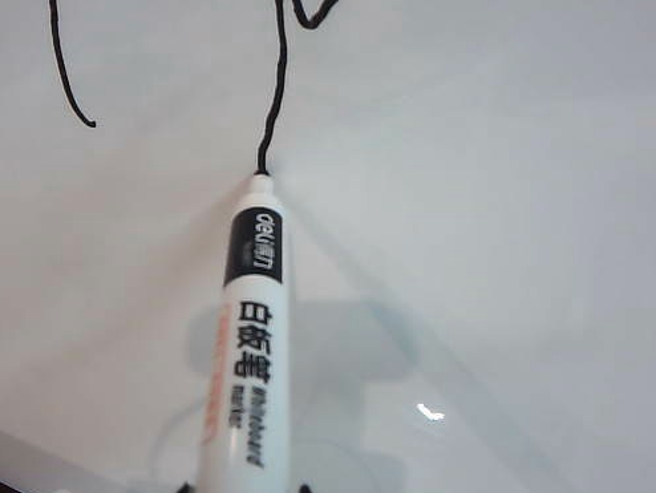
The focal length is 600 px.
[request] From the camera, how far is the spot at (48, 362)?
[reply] Its depth is about 294 millimeters.
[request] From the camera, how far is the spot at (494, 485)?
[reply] Its depth is about 220 millimeters.
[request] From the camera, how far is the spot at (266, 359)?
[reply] Its depth is about 115 millimeters.
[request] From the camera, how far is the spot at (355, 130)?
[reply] Its depth is about 160 millimeters.
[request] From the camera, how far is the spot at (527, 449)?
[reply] Its depth is about 204 millimeters.
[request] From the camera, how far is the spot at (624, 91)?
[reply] Its depth is about 132 millimeters.
